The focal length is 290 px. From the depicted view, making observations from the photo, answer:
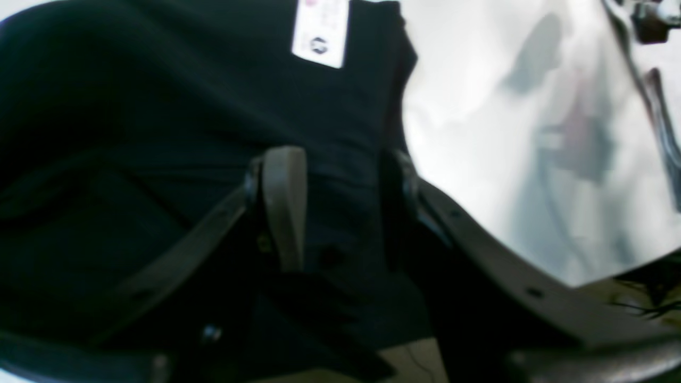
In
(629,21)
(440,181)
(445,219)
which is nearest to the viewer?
(445,219)

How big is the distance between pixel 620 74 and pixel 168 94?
14.51 inches

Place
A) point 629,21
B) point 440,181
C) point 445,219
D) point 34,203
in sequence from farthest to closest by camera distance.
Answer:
point 629,21, point 440,181, point 34,203, point 445,219

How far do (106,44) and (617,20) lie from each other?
419mm

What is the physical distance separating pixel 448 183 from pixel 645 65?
255 mm

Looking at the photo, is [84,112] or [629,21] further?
[629,21]

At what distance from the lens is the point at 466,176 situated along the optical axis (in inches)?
8.21

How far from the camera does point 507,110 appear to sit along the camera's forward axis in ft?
0.747

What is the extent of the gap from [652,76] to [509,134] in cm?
18.6

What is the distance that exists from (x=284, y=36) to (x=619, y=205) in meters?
0.288

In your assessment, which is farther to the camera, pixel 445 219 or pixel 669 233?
pixel 669 233

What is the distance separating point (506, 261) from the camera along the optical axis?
6.3cm

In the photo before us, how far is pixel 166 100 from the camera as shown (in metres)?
0.149

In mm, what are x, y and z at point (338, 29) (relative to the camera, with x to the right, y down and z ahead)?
(-2, -111, 198)

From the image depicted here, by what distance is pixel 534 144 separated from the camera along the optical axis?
227 millimetres

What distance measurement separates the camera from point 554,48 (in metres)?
0.252

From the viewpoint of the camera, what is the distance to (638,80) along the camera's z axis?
26.8 cm

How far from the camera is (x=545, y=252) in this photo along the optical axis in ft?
0.688

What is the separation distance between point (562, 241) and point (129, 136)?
287 mm

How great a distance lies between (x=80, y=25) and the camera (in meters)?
0.138

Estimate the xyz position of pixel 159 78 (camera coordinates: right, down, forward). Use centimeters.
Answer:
(-9.2, -5.8, 14.8)

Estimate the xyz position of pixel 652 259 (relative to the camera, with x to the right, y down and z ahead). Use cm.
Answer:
(25.1, 5.4, 23.1)

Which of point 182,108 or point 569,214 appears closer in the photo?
point 182,108
